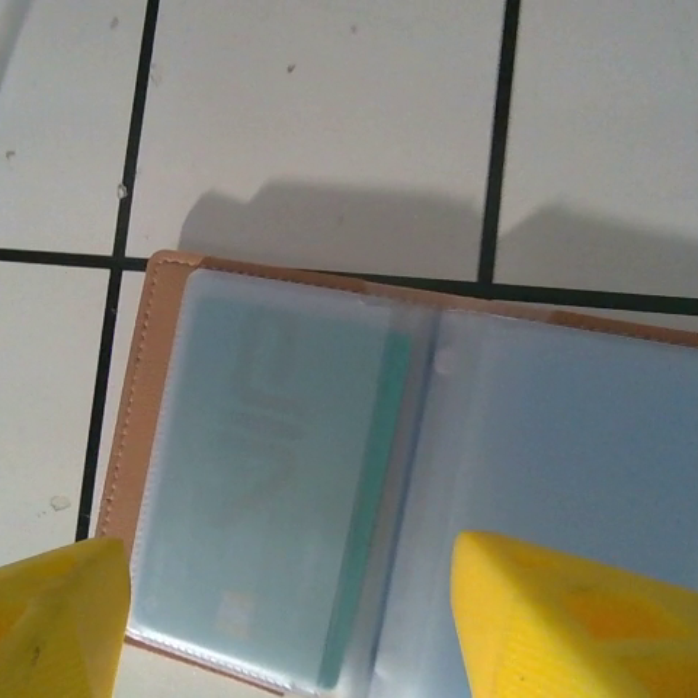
Tool tip moves 3 centimetres along its heading. Still short of the pale card at column 253, row 466 afterwards?
=> yes
Please find the distance between the card holder at column 133, row 422 and the gripper's fingertips. [cm] A rough figure will do. Just the number.
=> 7
